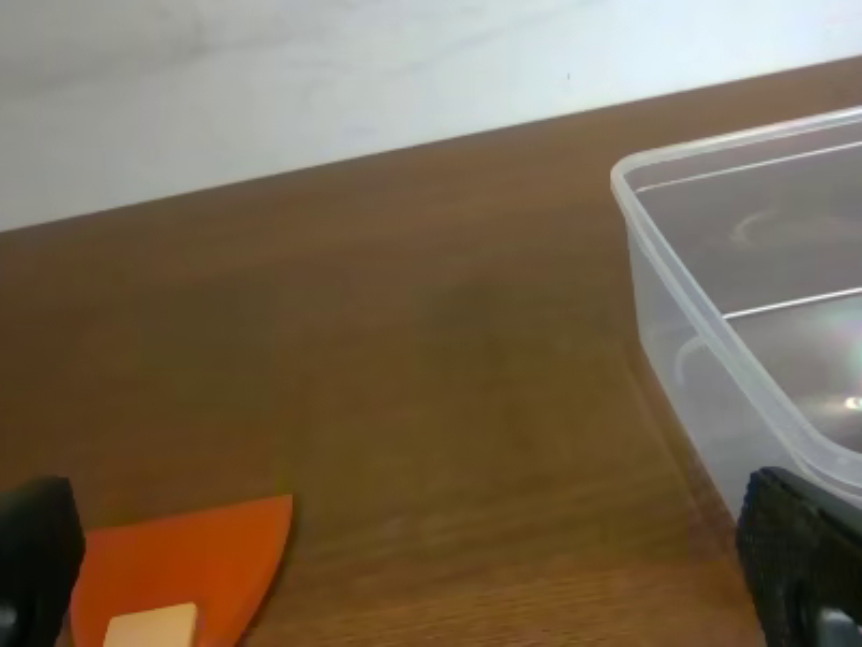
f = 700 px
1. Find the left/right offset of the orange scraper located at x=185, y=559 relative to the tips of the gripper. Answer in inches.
3.7 inches left
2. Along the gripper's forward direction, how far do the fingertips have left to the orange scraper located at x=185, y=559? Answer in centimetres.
about 13.2 centimetres
